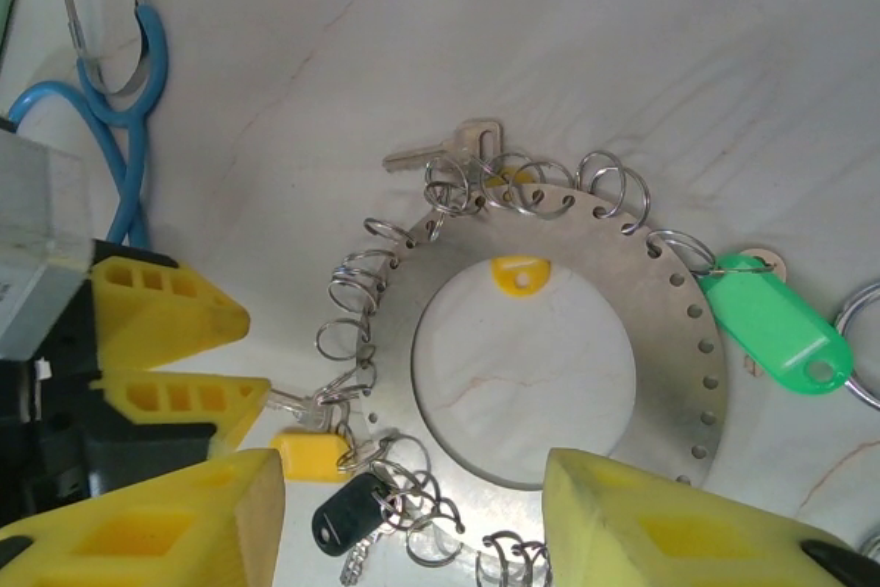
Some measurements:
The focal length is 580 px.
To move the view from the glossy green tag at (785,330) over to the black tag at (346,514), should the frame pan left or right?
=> left
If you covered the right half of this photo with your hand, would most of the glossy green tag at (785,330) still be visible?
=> no
